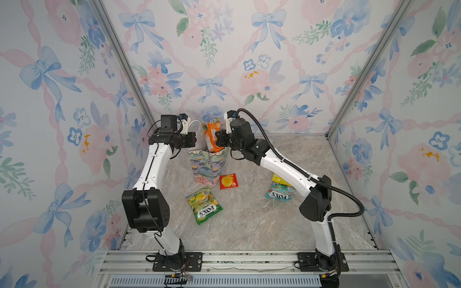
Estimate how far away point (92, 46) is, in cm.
69.6
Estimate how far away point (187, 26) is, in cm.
78.8
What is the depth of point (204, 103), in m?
1.08
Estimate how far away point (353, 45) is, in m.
0.84
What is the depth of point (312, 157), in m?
1.11
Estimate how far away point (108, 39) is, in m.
0.78
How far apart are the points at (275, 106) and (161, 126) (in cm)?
71.0
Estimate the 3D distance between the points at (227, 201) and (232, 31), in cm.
80.9
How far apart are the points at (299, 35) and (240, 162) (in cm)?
70.1
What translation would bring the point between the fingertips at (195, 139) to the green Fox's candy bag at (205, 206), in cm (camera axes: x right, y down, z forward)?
4.4, 33.0, 1.0
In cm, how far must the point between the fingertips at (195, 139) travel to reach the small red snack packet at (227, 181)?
29.6
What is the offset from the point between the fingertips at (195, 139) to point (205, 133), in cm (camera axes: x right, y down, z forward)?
5.1, -2.6, -2.0
